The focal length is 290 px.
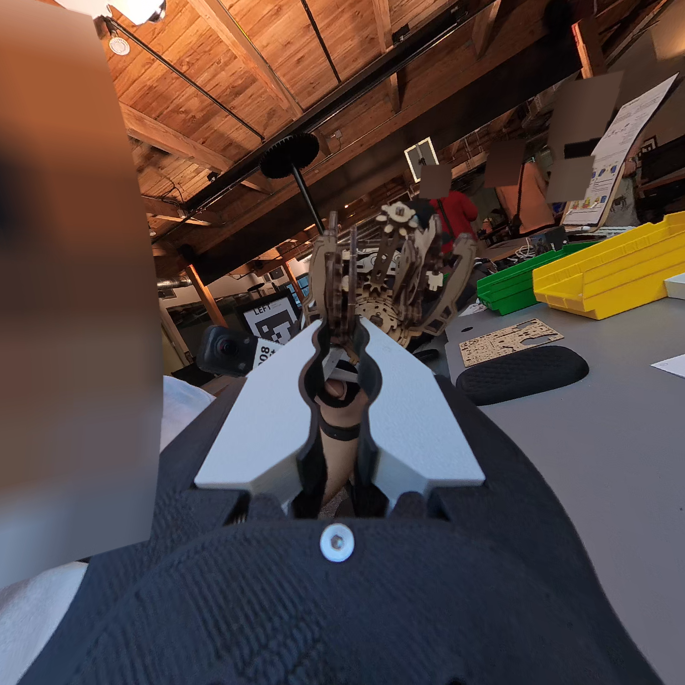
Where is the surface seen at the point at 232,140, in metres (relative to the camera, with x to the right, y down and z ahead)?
(-1.474, -2.711, 3.848)

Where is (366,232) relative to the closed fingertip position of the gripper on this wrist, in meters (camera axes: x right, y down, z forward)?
(0.021, -0.075, 0.076)

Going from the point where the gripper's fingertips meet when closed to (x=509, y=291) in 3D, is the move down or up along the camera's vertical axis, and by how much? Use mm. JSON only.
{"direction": "up", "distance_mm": 134}

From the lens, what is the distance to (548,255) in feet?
3.09

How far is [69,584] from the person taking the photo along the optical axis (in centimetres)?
19.3

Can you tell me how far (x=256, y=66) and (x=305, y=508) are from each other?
11.761ft

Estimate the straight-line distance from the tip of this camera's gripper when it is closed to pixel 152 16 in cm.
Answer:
222.3

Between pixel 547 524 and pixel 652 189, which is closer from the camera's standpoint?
pixel 547 524

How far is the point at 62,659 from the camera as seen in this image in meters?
0.04

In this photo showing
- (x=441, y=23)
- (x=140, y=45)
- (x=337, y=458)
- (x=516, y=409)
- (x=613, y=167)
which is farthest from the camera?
(x=441, y=23)

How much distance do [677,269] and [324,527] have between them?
29.21 inches

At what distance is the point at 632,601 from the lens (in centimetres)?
17.9

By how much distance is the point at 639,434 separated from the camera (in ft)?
0.93

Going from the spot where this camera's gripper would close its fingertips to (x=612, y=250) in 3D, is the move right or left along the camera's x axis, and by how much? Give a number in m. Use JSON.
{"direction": "right", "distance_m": 0.623}

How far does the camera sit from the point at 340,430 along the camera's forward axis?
29.0 centimetres

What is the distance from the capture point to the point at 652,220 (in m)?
2.56

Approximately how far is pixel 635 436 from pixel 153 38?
370.8cm

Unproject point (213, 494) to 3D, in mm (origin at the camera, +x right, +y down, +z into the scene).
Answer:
(-28, 33, 62)

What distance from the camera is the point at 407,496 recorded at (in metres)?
0.06

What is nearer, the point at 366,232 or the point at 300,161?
the point at 366,232

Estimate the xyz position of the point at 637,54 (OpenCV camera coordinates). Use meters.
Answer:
(4.457, -4.360, 4.344)

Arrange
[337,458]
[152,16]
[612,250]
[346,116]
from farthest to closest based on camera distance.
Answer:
[346,116]
[152,16]
[612,250]
[337,458]

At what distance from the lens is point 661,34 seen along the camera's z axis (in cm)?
416.0

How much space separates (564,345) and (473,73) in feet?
17.88

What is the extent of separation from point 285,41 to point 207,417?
13.424 feet

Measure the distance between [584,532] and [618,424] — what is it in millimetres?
145

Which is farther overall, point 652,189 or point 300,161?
point 652,189
